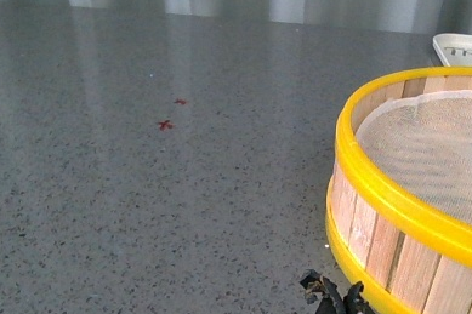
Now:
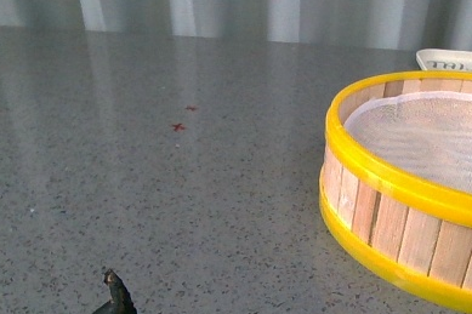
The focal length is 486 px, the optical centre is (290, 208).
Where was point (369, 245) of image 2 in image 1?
[387, 291]
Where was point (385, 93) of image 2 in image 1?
[404, 93]
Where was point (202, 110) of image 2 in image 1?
[193, 104]
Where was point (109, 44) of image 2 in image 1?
[95, 23]
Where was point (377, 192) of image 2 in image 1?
[401, 231]
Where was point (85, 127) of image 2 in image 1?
[59, 124]
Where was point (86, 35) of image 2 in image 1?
[69, 12]
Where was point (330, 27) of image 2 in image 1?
[337, 7]
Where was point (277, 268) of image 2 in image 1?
out of view
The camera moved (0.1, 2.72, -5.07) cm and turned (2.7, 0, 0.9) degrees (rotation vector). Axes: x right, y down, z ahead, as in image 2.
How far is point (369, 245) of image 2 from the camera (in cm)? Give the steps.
In image 1: (387, 291)
Lens distortion: small
With the camera's turn undone = (387, 291) rotated by (-2.7, 0, -0.9) degrees = (389, 313)
Disparity in y = 313 − 245 = 68 px
Pixels from centre = 313 − 208 = 105 px
Depth = (focal length × move down − pixels from centre × move ahead) ÷ disparity = (486 × 2.72 − 105 × (-5.07)) ÷ 68 = (1321.92 − (-532.35)) ÷ 68 = 1854.27 ÷ 68 = 27.3 cm
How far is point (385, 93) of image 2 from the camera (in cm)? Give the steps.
In image 1: (404, 93)
Lens distortion: small
With the camera's turn undone = (404, 93) rotated by (-2.7, 0, -0.9) degrees = (401, 115)
Disparity in y = 115 − 93 = 22 px
Pixels from centre = 115 − 208 = -93 px
Depth = (focal length × move down − pixels from centre × move ahead) ÷ disparity = (486 × 2.72 − (-93) × (-5.07)) ÷ 22 = (1321.92 − 471.51) ÷ 22 = 850.41 ÷ 22 = 38.7 cm
